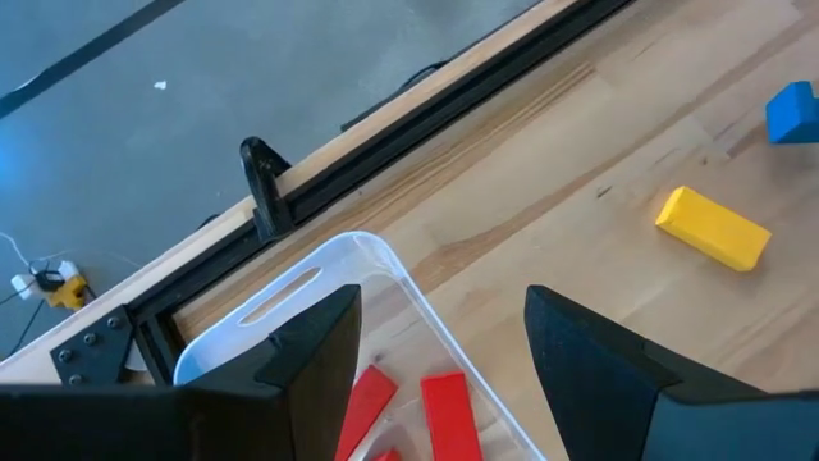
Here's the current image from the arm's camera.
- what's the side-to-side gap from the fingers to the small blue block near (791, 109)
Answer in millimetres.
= 235 right
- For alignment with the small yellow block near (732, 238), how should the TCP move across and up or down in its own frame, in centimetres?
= 19.9 right; 3.9 down
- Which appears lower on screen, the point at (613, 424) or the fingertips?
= the point at (613, 424)
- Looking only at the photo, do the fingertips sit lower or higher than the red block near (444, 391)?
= higher
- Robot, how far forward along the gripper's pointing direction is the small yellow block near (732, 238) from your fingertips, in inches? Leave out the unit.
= 6.1
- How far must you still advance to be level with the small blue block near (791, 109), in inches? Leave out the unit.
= 7.2
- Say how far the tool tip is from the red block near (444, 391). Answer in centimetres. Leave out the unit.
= 17.5
